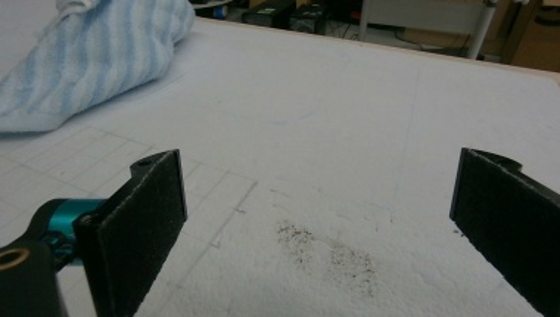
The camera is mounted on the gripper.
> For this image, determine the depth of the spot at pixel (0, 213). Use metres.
~0.164 metres.
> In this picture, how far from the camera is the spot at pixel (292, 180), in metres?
~0.188 metres.
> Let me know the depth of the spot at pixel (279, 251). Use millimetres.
~149 millimetres.
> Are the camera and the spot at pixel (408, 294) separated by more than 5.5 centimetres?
Yep.
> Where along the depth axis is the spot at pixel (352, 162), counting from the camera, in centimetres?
~20.1 centimetres.
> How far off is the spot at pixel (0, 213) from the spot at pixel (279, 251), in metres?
~0.144 metres.
